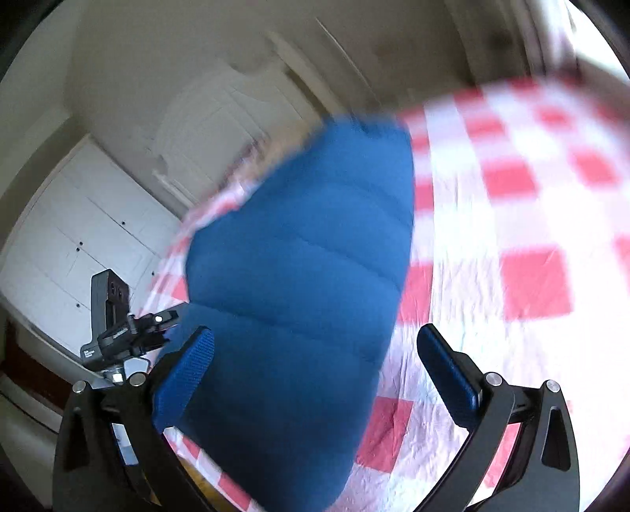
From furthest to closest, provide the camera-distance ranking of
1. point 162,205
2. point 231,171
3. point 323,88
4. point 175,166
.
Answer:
point 162,205, point 175,166, point 231,171, point 323,88

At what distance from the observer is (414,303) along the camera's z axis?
0.192 metres

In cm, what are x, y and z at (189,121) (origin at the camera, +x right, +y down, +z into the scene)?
(-76.6, -82.7, 113.7)

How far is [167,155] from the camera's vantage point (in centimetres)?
138.7

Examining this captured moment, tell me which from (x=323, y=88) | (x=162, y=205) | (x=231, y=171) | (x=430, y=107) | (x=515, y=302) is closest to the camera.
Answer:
(x=515, y=302)

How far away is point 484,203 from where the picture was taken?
0.193 m

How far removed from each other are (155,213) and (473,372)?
7.938ft

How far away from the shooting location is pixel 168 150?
134.6 cm

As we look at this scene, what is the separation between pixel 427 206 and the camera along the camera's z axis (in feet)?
0.777

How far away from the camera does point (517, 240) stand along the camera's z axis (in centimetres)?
15.5

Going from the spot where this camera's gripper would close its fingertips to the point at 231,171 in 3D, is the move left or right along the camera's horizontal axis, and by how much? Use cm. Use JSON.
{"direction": "left", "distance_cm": 39.6}

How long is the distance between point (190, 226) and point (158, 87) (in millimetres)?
1148

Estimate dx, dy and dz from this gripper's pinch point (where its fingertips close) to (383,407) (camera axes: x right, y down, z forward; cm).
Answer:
(5.0, 7.7, 2.7)

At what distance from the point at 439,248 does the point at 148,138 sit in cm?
193.0

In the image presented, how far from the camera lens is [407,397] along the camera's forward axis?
151 millimetres

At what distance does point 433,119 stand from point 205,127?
4.304ft

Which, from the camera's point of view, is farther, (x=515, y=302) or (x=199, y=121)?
(x=199, y=121)

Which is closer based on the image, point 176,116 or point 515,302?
point 515,302

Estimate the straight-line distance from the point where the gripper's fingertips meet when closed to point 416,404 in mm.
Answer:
101

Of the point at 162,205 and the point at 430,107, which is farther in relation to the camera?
the point at 162,205

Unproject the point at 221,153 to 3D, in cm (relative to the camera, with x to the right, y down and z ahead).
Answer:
(-59.0, -65.5, 131.8)

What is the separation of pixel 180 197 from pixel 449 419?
213.8 cm

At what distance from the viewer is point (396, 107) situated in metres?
0.749

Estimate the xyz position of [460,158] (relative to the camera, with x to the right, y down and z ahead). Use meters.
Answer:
(0.176, -0.123, 0.241)

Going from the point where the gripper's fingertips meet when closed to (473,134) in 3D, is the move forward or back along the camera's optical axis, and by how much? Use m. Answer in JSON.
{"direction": "forward", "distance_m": 0.116}

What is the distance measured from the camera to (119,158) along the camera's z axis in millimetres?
1483

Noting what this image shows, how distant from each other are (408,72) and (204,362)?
113.7cm
